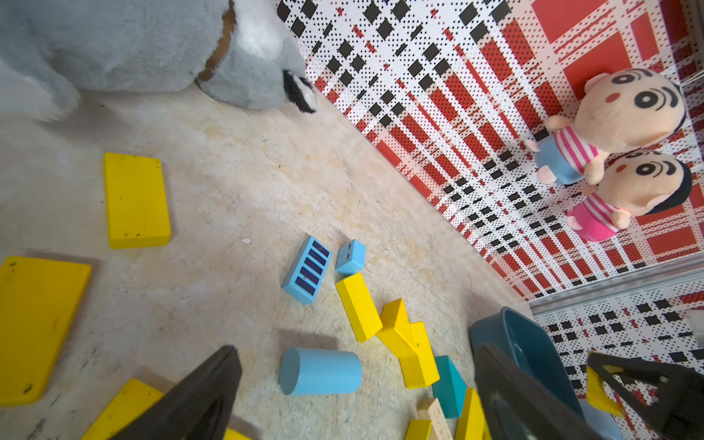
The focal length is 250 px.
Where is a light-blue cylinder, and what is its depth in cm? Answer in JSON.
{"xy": [316, 371], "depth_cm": 18.1}
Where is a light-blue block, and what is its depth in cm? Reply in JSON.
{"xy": [301, 283], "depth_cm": 22.3}
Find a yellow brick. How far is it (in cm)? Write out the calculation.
Location: (353, 290)
Edges: (346, 313), (372, 302)
Size in the image = √((372 - 346)² + (313 - 302)²) = 28 px
Physical size ≈ 3.1 cm
Depth = focal length · physical size / size in the image = 250 · 3.1 / 28 = 27.7 cm
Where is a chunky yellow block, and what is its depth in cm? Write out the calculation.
Location: (135, 194)
Edges: (133, 156), (140, 247)
Size in the image = √((140 - 133)² + (247 - 156)²) = 91 px
Physical size ≈ 6.3 cm
Depth = focal length · physical size / size in the image = 250 · 6.3 / 91 = 17.3 cm
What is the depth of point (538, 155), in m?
0.443
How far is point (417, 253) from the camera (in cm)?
42.6
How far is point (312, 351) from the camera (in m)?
0.192
